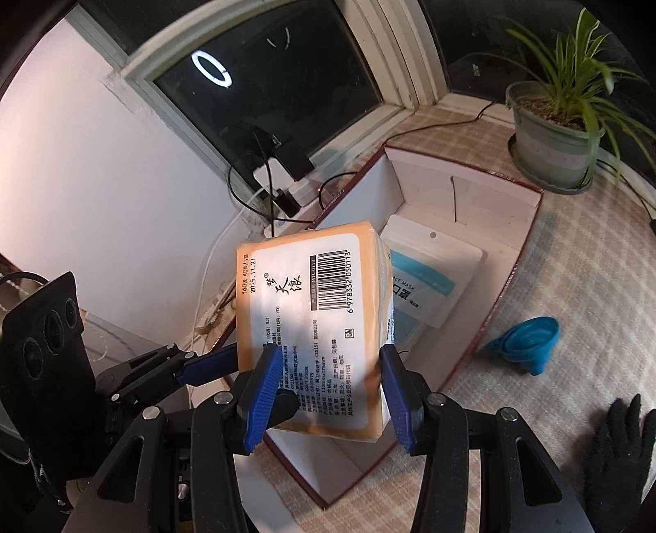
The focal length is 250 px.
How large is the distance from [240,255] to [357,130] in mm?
435

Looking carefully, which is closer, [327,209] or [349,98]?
[327,209]

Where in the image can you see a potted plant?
(554,127)

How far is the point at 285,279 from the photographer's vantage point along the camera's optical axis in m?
0.127

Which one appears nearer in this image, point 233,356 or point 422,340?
point 233,356

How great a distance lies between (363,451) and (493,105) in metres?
0.611

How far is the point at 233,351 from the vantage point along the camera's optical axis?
14.5 centimetres

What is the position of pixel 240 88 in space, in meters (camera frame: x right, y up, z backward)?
(-0.139, 0.308, -0.294)

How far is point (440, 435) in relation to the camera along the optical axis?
0.188 ft

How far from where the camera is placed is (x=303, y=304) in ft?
0.396

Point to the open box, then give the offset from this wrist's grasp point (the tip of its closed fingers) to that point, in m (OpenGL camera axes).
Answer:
(529,197), offset (0.180, 0.115, -0.036)

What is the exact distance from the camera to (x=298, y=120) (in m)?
0.390

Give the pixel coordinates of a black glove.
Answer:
(619, 455)

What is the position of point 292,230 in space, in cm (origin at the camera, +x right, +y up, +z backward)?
(-5.5, 8.2, -37.9)

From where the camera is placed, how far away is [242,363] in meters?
0.131

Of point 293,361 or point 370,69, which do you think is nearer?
point 293,361

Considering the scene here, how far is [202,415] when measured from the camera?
0.212 feet

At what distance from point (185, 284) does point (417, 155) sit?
38.1cm

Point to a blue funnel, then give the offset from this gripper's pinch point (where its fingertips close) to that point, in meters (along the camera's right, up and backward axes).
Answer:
(529, 345), offset (0.172, -0.016, -0.034)

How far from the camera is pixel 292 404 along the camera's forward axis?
0.358 feet

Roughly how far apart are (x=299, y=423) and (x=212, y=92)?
0.426m

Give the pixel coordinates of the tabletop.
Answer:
(574, 287)

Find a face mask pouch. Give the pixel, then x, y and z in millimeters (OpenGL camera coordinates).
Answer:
(435, 279), at (113, 5, -252)
